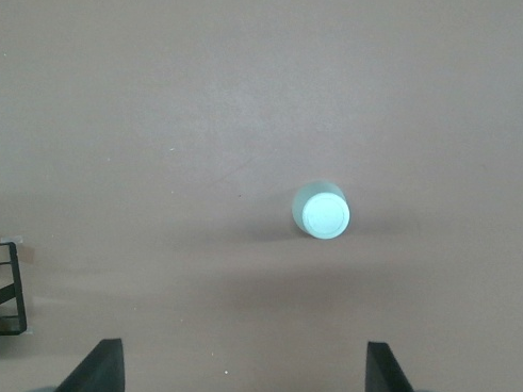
To aim at the sage green cup at pixel [322, 210], must I shift up or down in what my camera sees? Use a full sentence.

Going by the hand-eye camera, the hand must shift toward the sage green cup at pixel [322, 210] up.

The sage green cup at pixel [322, 210] on the left side of the tool?

No.

fingertips to the sage green cup at pixel [322, 210], forward component along the gripper's pointing direction only in m? Use a full sentence.

The along-axis distance from the fingertips to the sage green cup at pixel [322, 210] works out to 0.327 meters.

